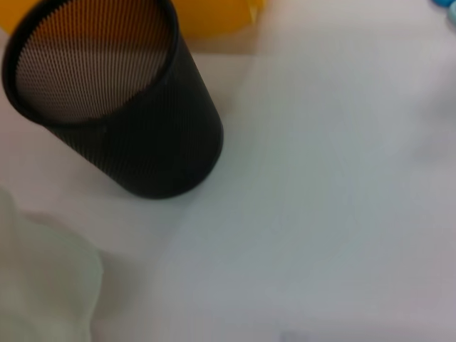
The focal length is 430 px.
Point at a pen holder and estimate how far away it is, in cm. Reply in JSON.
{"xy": [122, 107], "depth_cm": 17.7}
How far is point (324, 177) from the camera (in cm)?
25.3
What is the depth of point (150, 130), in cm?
19.8
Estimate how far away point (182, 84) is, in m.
0.199
